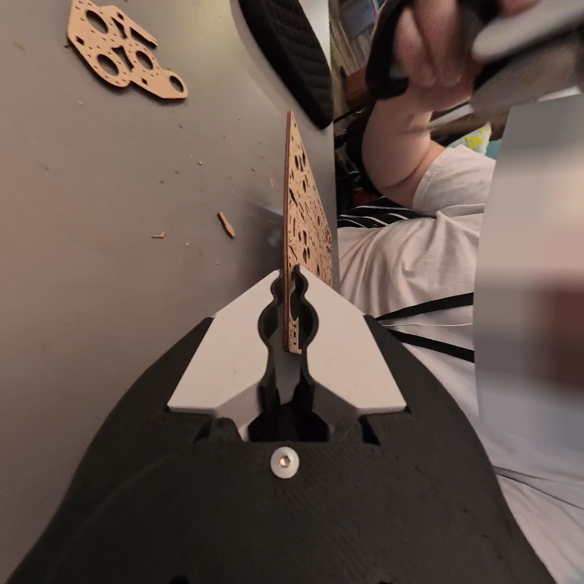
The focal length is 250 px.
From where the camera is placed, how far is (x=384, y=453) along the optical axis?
2.02 inches

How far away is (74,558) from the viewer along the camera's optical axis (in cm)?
3.9

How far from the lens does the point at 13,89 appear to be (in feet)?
0.335

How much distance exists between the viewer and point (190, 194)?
0.543ft

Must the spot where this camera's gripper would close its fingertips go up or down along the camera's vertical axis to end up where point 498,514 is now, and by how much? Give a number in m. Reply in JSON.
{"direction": "down", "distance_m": 0.056}

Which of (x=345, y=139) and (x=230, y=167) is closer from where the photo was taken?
(x=230, y=167)

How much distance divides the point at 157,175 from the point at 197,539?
0.551 feet

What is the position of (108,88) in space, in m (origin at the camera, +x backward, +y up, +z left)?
(-0.132, 0.110, 0.099)

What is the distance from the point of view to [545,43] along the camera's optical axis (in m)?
0.110

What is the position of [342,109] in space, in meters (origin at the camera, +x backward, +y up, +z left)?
(-2.645, 1.965, -0.547)

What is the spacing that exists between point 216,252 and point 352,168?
236.9 centimetres

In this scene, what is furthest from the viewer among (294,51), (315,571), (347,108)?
(347,108)

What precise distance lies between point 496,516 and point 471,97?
19.5cm

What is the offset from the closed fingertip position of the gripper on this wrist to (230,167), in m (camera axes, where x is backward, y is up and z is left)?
(-0.046, 0.087, 0.049)

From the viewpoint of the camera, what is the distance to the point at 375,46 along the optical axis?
0.163m

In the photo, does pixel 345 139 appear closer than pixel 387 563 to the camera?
No

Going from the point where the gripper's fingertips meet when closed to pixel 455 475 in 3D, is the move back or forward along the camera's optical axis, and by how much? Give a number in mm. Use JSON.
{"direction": "back", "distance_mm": 101}

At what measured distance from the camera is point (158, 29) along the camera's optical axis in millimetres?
162

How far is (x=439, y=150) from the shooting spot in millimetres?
384

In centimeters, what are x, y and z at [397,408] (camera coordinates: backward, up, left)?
(-6.4, -3.0, -2.7)

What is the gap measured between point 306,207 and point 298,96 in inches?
8.57

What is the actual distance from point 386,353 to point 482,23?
17.8cm

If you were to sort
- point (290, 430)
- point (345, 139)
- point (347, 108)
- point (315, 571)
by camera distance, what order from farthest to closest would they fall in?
point (347, 108), point (345, 139), point (290, 430), point (315, 571)

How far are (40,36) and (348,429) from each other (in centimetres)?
20.4

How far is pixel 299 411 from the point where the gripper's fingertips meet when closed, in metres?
0.134

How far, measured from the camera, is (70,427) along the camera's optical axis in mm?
102

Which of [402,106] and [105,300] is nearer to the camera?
[105,300]
